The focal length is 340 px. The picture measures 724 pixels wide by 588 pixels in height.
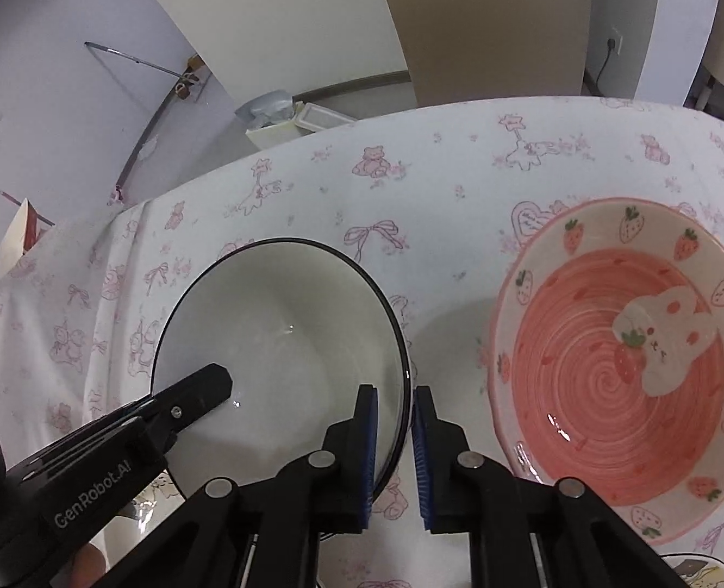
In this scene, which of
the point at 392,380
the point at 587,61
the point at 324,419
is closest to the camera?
the point at 392,380

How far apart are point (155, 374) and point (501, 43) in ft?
3.182

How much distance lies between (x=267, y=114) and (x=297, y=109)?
126 millimetres

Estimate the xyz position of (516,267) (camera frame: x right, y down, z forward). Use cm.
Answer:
(4.8, -0.9, 9.7)

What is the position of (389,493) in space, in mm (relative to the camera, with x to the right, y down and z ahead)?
(12, 94, 138)

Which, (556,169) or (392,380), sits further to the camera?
(556,169)

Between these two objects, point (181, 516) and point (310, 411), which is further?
point (310, 411)

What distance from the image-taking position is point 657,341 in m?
0.108

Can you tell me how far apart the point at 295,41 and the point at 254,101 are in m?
0.334

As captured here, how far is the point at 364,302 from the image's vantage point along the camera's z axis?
125 mm

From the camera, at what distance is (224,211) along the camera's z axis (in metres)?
0.242

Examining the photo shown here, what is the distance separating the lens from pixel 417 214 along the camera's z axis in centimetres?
18.6

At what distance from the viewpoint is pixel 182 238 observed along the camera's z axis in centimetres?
25.0

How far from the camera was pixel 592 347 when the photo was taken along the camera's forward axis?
12.3 cm

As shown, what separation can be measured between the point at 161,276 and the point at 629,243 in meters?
0.310

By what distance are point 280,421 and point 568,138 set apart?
0.802ft

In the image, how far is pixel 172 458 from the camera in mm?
115

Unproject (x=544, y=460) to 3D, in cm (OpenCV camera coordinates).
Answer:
(7.5, 6.9, 11.1)

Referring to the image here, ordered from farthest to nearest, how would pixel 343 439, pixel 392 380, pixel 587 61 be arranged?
pixel 587 61 > pixel 392 380 > pixel 343 439

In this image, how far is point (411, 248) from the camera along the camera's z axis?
17.9 centimetres

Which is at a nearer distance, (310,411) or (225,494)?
(225,494)

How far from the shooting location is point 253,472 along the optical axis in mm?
141

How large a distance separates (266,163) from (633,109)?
29.8 cm
